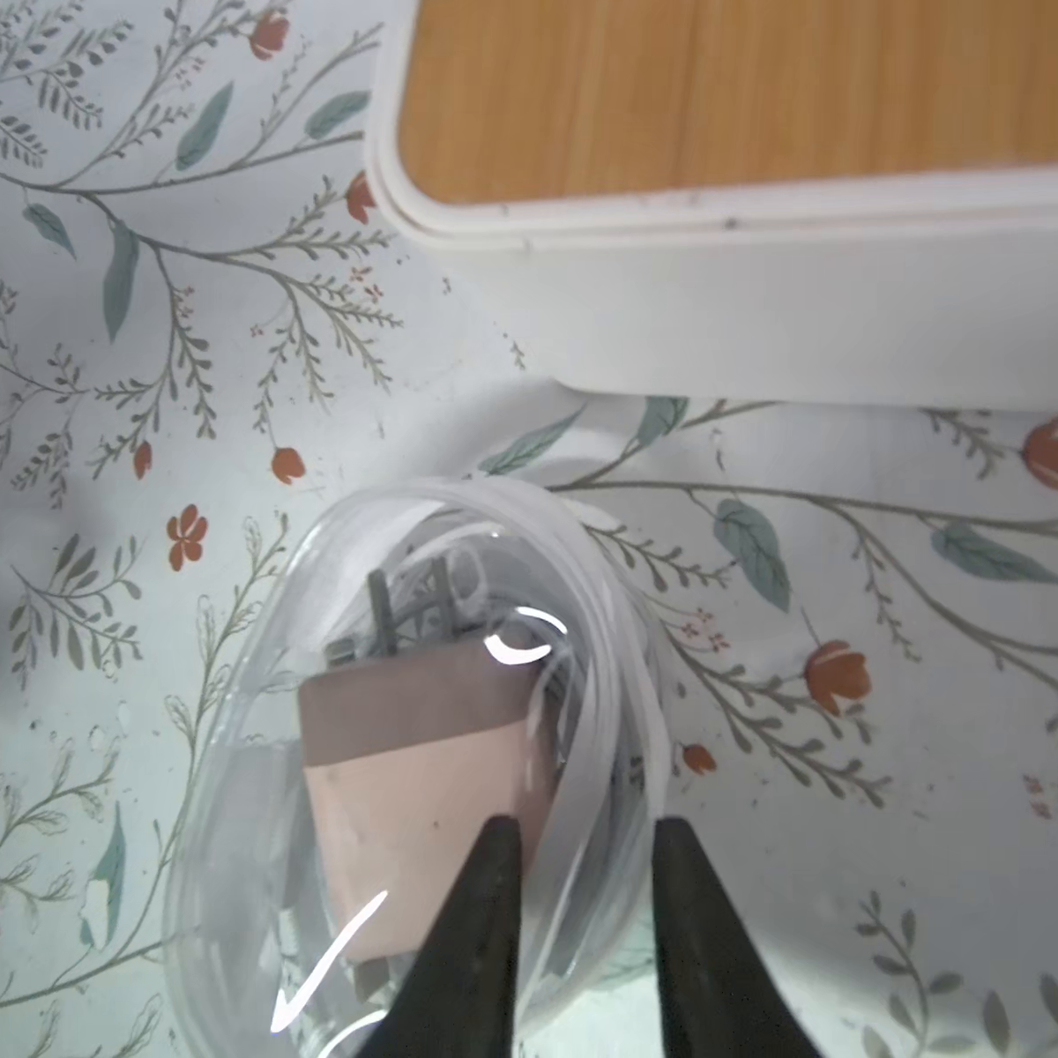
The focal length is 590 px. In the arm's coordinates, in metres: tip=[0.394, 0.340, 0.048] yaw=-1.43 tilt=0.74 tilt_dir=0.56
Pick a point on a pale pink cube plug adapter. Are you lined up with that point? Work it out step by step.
Pale pink cube plug adapter: at (408, 761)
Going straight down, the gripper lands at: (638, 812)
Error right in the image ≈ -0.028 m
Error up in the image ≈ 0.013 m
Image right, in the arm's axes = (cos(yaw), sin(yaw)) = (cos(-1.43), sin(-1.43)) = (0.140, -0.990)
Image up, in the arm's axes = (-sin(yaw), cos(yaw)) = (0.990, 0.140)
Move = error right × image right + error up × image up = -0.028 × (0.140, -0.990) + 0.013 × (0.990, 0.140) = (0.009, 0.030) m
New position = tip + move = (0.394, 0.340) + (0.009, 0.030) = (0.403, 0.370) m
Length of the move = √(0.009² + 0.030²) = 0.031 m
Lined up (within 0.02 m)? 0.031 ≥ 0.02, so no
